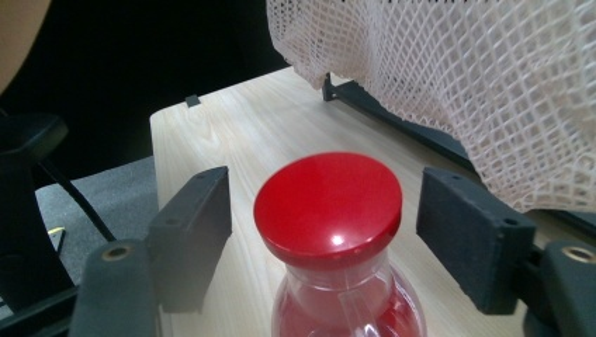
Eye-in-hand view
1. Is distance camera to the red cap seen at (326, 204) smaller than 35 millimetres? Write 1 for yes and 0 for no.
0
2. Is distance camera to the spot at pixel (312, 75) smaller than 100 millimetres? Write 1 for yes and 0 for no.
0
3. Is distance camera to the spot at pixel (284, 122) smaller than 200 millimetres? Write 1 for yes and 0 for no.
0
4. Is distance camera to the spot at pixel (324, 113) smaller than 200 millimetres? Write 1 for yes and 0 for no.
0
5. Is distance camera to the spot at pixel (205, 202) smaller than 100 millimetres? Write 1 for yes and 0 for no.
1
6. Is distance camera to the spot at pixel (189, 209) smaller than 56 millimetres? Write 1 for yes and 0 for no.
0
